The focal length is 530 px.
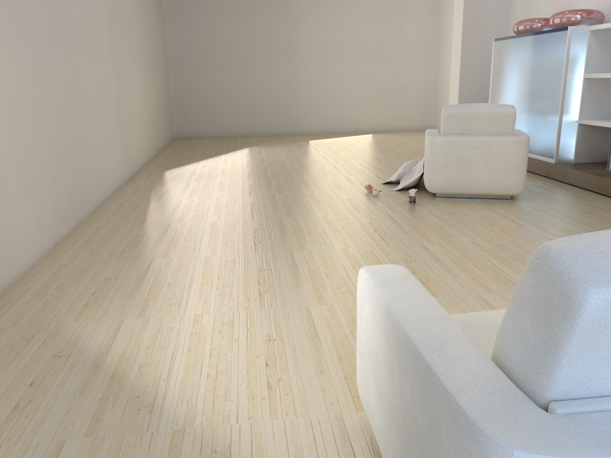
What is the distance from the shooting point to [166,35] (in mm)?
10127

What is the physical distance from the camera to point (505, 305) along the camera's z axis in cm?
262

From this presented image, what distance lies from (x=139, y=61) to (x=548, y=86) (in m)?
5.21

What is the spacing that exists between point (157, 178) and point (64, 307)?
12.4 ft

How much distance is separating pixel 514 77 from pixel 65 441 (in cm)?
633

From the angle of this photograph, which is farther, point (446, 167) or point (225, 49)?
point (225, 49)

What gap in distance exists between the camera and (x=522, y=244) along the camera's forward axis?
3559 millimetres

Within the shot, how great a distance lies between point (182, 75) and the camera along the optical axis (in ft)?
34.0

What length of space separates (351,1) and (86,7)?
6.70 meters

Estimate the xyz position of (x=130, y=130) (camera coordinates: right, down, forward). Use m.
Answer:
(-2.14, -1.21, 6.49)

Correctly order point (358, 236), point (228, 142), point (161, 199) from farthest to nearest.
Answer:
1. point (228, 142)
2. point (161, 199)
3. point (358, 236)

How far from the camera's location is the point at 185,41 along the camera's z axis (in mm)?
10195

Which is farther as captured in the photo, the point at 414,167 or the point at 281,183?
the point at 281,183

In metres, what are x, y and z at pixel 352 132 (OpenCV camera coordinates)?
(0.99, -2.03, 11.05)

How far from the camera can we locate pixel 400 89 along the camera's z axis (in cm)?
1094

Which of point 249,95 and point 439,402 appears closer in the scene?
point 439,402

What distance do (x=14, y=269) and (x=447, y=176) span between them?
3519 mm

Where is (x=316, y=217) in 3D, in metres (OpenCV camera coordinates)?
(0.09, -0.10, 4.36)

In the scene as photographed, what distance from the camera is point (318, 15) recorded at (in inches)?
408

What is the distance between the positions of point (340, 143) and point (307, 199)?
177 inches

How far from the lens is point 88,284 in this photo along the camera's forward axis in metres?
3.00

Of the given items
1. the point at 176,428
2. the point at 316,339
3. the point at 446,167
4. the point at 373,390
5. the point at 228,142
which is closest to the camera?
the point at 373,390

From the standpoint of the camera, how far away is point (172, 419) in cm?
179
